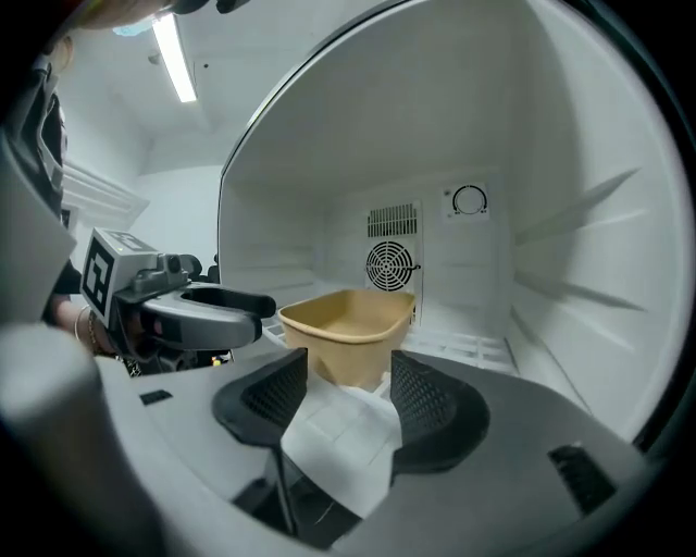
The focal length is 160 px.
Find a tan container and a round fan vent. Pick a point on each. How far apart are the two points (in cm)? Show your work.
Tan container: at (342, 353), depth ≈ 11.2 cm
Round fan vent: at (389, 268), depth ≈ 25.7 cm
Offset across the image ≈ 9.7 cm
Depth offset = 25.7 - 11.2 = 14.5 cm
Straight-line distance = sqrt(offset across the image^2 + depth offset^2) = sqrt(9.7^2 + 14.5^2) = 17.4 cm
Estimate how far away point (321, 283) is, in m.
0.369
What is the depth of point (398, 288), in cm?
25.2
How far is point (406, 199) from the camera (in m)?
0.239
